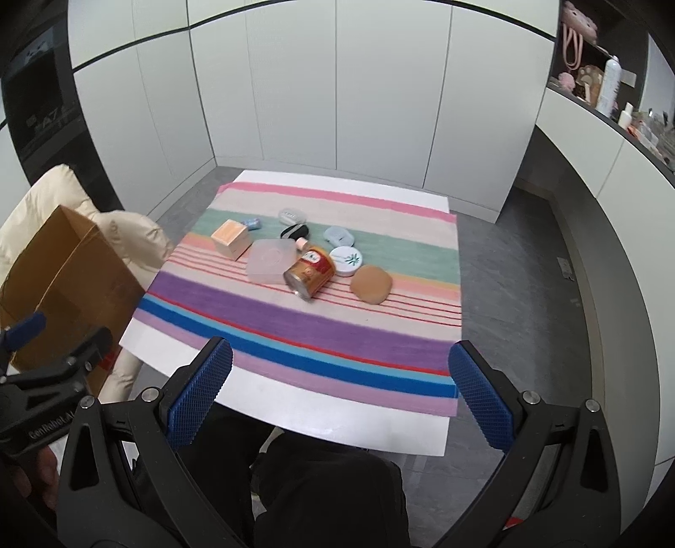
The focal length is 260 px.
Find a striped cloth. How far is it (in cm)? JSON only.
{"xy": [295, 329], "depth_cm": 36.3}
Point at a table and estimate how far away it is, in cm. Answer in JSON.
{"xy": [295, 422], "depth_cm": 28.0}
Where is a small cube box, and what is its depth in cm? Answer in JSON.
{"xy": [230, 238], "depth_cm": 41.7}
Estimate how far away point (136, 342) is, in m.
0.330
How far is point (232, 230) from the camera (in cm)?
42.9
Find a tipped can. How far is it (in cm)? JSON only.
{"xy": [310, 272], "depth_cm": 36.6}
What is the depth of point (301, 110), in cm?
111.7
